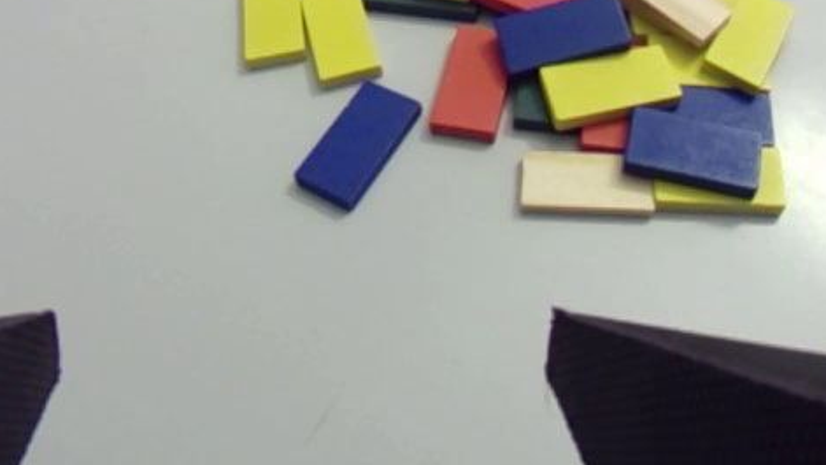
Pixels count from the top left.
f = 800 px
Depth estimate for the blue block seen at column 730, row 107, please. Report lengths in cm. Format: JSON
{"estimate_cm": 22.5}

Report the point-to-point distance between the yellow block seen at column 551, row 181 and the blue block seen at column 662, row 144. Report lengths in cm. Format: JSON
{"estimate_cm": 3.5}

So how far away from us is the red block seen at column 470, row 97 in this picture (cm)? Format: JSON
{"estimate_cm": 24.9}

